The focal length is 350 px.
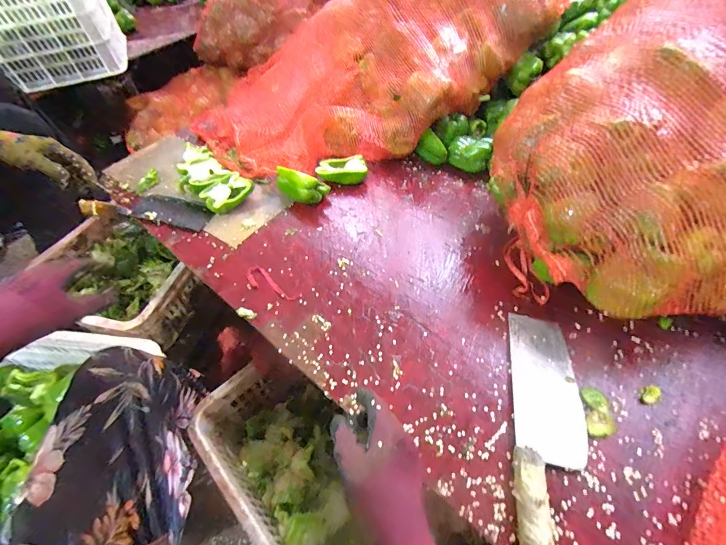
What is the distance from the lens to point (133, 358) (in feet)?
1.39

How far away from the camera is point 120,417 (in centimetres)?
39.1

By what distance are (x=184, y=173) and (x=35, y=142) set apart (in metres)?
0.36

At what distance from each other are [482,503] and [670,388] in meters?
0.32

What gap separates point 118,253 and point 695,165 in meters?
1.19

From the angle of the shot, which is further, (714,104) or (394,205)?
(394,205)

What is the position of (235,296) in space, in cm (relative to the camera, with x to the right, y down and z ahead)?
(-21.0, 3.9, 58.0)

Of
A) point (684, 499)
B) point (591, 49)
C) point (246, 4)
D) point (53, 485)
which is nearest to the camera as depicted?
point (53, 485)

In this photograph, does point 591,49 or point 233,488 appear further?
point 591,49

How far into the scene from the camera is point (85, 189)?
85.9 cm

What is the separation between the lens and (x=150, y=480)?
38.6cm

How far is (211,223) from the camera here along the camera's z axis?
0.72m

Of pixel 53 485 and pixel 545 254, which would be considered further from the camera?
pixel 545 254

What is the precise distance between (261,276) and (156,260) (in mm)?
465

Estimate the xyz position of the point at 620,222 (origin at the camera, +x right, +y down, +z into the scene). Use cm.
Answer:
(31.9, -6.2, 43.9)

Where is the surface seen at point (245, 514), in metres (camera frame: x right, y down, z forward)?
(-0.153, 0.315, 0.460)

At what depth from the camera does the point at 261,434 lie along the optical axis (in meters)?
0.66

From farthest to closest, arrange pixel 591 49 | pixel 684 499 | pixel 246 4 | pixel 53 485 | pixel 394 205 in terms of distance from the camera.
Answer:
pixel 246 4
pixel 394 205
pixel 591 49
pixel 684 499
pixel 53 485

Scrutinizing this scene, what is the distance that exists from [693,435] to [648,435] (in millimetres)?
55

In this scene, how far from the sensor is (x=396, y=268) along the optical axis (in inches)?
24.13

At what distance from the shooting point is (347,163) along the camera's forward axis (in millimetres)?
769

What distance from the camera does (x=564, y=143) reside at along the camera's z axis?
1.518ft

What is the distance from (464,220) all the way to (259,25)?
4.241 ft
